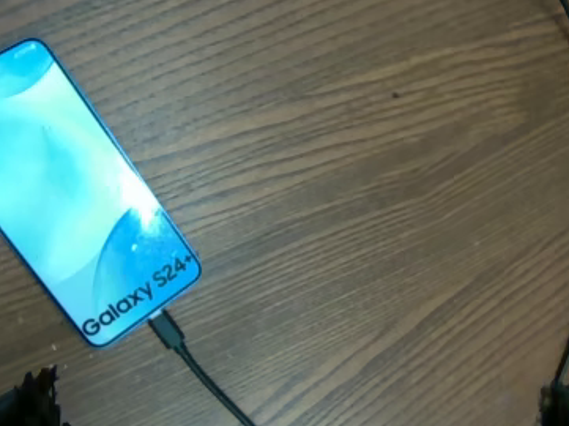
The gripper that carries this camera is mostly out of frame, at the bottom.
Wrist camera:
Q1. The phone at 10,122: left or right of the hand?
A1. left

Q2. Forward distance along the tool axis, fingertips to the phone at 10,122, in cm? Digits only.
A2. 19.0

